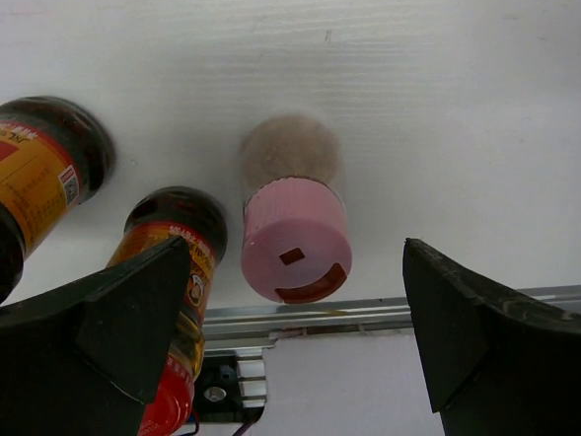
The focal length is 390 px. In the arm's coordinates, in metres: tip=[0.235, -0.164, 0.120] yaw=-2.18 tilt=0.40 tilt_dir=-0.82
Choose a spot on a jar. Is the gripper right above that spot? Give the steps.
Jar: pixel (297, 257)
Going straight down, the gripper lands at: (293, 239)
Offset right in the image ≈ 0.002 m
Offset up in the image ≈ -0.010 m
Image right, in the arm's axes = (cos(yaw), sin(yaw)) = (cos(-2.18), sin(-2.18)) = (-0.572, -0.820)
Image up, in the arm's axes = (-sin(yaw), cos(yaw)) = (0.820, -0.572)
Move = offset right * image right + offset up * image up = 0.002 * (-0.572, -0.820) + (-0.010) * (0.820, -0.572) = (-0.009, 0.004) m
Goal = tip + move = (0.235, -0.164) + (-0.009, 0.004) = (0.226, -0.160) m
Length of the move = sqrt((-0.009)^2 + 0.004^2) = 0.010 m
Lined up (within 0.02 m)? 0.010 < 0.02, so yes
